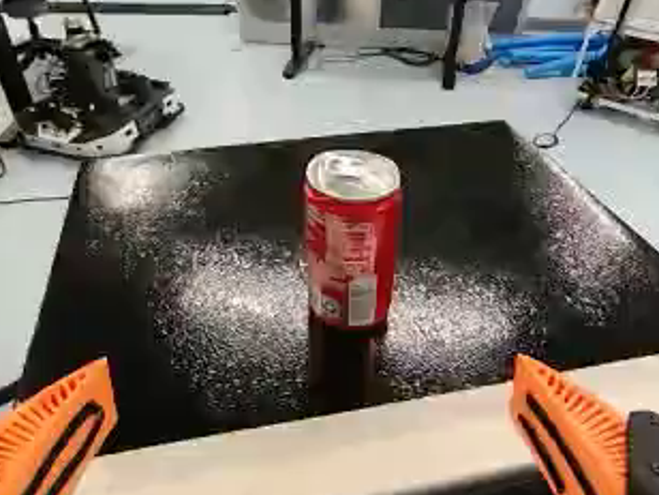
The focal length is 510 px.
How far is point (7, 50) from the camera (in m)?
2.103
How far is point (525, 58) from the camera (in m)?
2.964
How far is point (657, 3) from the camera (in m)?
2.232
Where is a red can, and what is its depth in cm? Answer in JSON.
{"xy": [349, 185], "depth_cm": 29.0}
